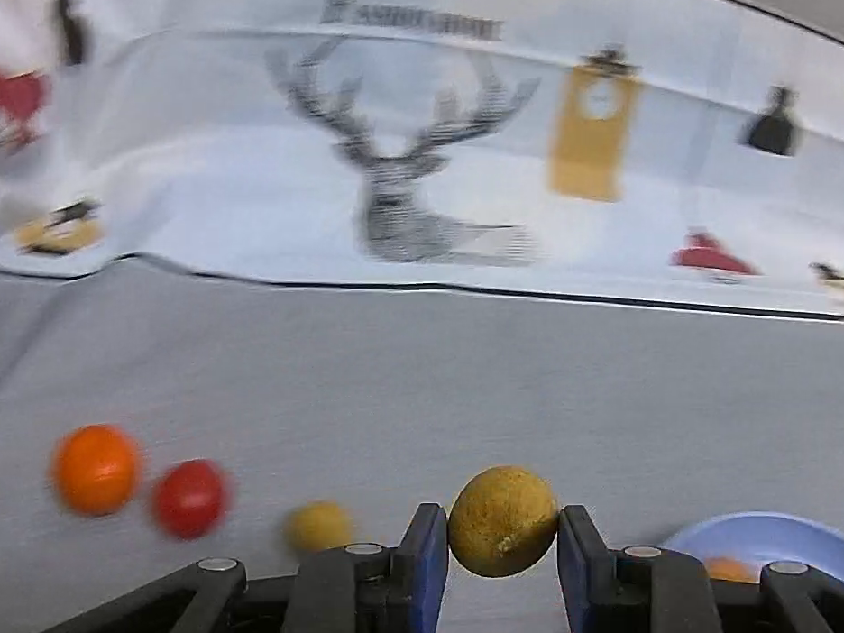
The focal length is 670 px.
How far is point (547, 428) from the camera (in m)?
0.355
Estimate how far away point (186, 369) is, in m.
0.309
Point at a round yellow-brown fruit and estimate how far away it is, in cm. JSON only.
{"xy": [506, 514], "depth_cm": 15.4}
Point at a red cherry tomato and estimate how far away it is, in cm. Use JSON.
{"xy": [190, 498], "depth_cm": 24.2}
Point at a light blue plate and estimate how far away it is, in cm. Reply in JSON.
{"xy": [756, 538], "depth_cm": 31.4}
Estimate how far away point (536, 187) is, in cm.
51.2
